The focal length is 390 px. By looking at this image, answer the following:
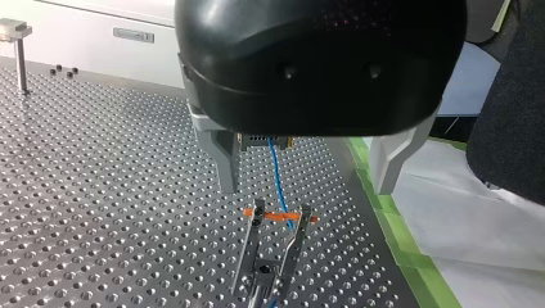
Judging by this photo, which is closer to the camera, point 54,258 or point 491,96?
point 54,258

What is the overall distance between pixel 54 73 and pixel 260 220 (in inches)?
27.42

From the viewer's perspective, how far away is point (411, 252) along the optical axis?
0.479m

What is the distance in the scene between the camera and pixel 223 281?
37.3 centimetres

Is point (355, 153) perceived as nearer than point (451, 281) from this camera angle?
No

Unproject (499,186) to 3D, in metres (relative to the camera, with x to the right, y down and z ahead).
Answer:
(0.445, 0.041, 0.784)

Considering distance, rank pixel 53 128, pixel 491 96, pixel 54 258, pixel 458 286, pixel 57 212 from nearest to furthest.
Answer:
pixel 54 258
pixel 57 212
pixel 458 286
pixel 53 128
pixel 491 96

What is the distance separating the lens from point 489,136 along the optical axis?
79.0cm

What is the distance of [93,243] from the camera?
37.8 centimetres

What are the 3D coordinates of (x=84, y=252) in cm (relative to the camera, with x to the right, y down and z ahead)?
(-18.0, 8.0, 36.6)

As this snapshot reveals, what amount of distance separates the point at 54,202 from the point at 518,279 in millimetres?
550

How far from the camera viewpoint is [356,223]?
507 mm

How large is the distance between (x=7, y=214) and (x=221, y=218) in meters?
0.213

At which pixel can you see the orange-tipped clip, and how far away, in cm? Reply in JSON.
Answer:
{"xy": [268, 214], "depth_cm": 19.8}

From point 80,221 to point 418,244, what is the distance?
39.5 centimetres

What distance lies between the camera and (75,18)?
0.922 meters

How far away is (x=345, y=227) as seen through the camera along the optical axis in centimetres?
49.4

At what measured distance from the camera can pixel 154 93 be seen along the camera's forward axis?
29.74 inches
